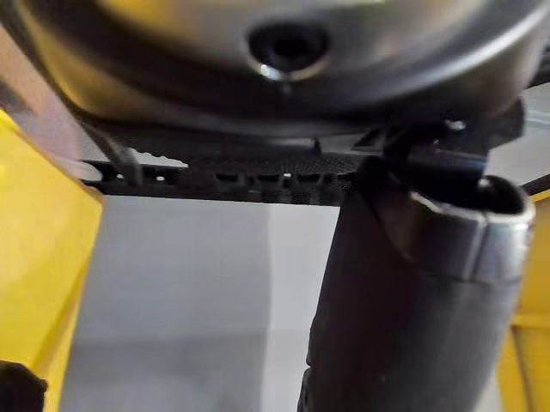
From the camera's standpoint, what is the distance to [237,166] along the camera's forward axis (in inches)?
2.88

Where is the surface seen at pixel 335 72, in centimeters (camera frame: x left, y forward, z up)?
(-0.8, 4.2, 2.4)

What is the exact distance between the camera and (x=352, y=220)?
0.060 metres

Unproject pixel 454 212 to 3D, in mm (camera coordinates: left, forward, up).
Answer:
(-27, 42, 1)

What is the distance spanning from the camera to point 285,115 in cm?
4.7

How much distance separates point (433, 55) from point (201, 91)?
3.8 cm

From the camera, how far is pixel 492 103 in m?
0.046

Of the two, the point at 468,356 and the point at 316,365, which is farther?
the point at 316,365

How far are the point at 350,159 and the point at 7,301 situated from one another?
0.323m

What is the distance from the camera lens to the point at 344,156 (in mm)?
64

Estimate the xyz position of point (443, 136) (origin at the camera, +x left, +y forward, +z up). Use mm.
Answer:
(-30, 50, 16)

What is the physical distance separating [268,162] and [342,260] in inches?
1.26

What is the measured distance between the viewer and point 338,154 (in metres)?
0.063

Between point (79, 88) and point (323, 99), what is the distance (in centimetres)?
4.6

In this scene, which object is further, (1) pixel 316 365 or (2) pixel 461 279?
(1) pixel 316 365

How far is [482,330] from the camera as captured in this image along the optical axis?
4.7 centimetres

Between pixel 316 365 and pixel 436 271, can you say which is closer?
pixel 436 271

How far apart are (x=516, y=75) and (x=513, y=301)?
0.040 m

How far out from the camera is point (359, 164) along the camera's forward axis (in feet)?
0.212

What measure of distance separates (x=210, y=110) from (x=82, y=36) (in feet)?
0.072

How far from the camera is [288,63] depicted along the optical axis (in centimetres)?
4.3
